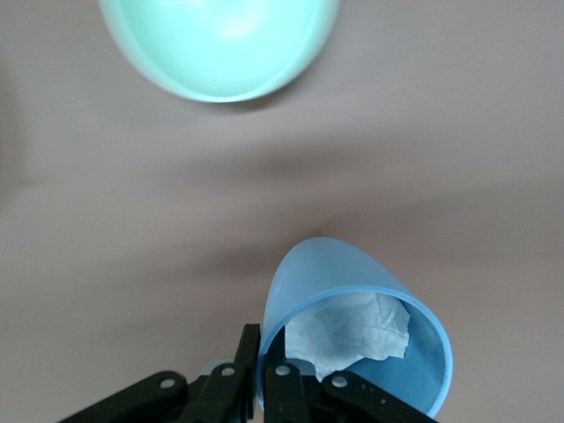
the spot at pixel (x=25, y=367) depth estimate: 343 mm
sensor-to-spot at pixel (x=133, y=135) distance: 278 mm
deeper of the spot at pixel (x=421, y=268) and the spot at pixel (x=441, y=87): the spot at pixel (x=421, y=268)
distance camera to the spot at pixel (x=31, y=109): 272 mm
depth of the spot at pixel (x=413, y=146): 279 mm
camera range to the spot at pixel (x=314, y=195): 291 mm
measured distance the spot at pixel (x=133, y=135) to the spot at pixel (x=314, y=195): 157 mm
